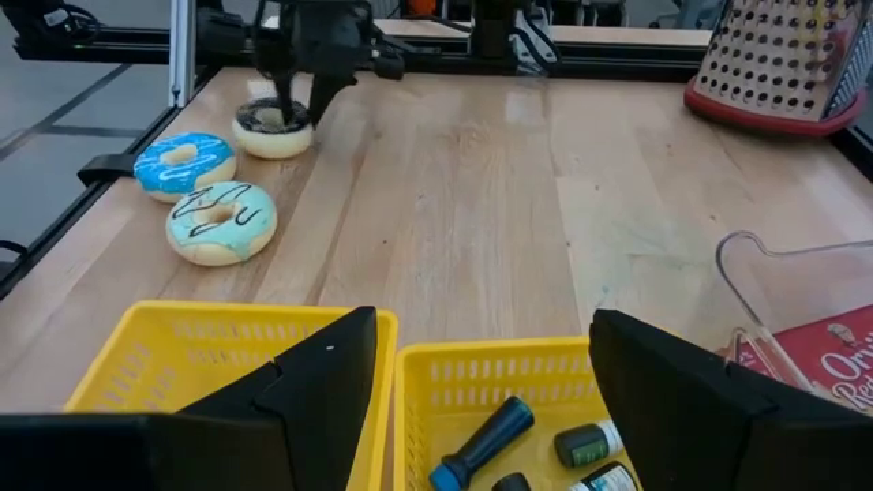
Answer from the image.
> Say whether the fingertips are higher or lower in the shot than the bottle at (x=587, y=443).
higher
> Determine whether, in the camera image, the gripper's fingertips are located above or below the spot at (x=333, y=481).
above
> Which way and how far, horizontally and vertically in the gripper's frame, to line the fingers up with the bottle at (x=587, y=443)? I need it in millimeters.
67 mm to the right, then 121 mm down
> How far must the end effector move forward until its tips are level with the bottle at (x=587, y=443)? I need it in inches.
3.3 in
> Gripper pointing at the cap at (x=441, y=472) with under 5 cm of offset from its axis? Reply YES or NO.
NO
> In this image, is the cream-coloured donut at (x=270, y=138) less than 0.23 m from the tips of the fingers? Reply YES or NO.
NO
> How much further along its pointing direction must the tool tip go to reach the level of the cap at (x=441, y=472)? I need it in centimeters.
7.2 cm
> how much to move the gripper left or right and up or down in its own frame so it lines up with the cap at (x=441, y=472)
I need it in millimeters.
9 mm to the left, then 128 mm down
